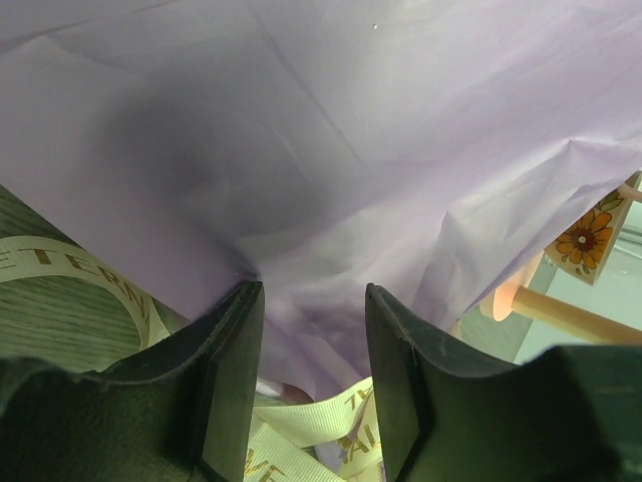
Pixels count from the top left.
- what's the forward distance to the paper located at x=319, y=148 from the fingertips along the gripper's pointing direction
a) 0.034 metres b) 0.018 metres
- a
